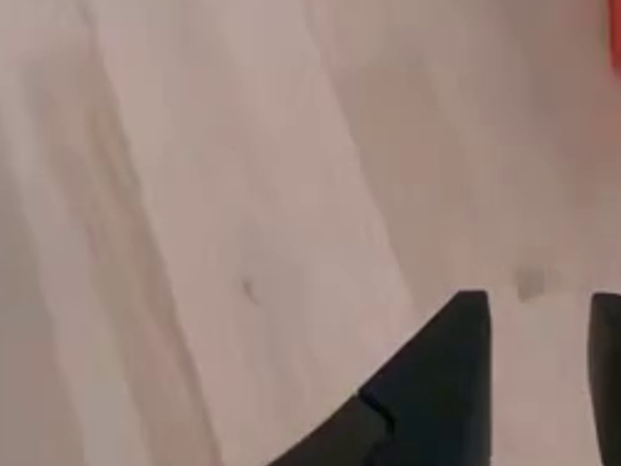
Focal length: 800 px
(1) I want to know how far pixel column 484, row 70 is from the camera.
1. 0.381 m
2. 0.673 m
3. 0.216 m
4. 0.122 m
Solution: 1. 0.381 m
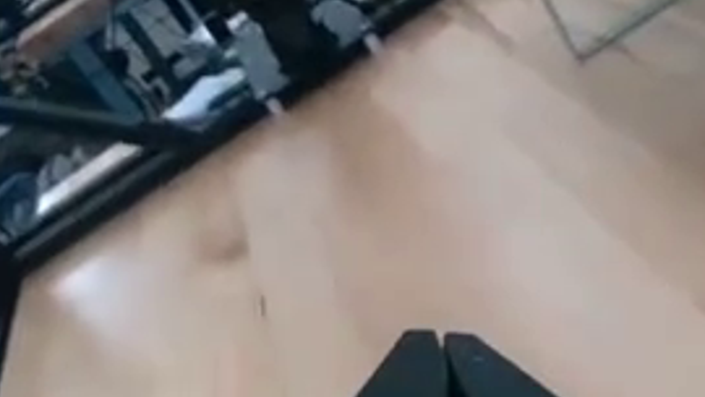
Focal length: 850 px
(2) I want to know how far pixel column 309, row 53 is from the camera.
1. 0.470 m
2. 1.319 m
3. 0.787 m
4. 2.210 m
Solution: 3. 0.787 m
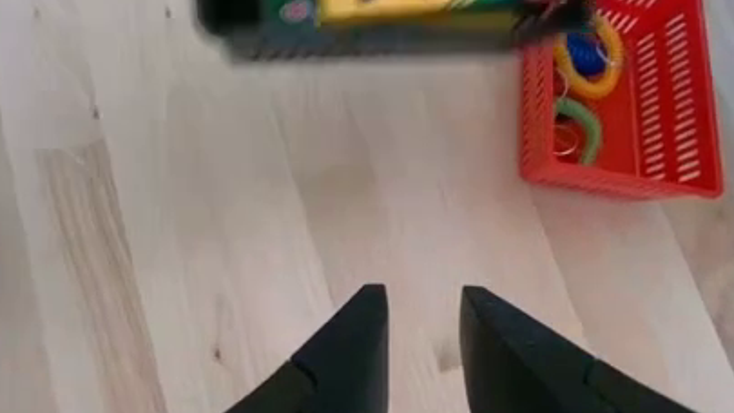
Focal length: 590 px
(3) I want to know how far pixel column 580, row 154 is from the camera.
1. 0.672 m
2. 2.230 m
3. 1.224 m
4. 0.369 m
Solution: 4. 0.369 m
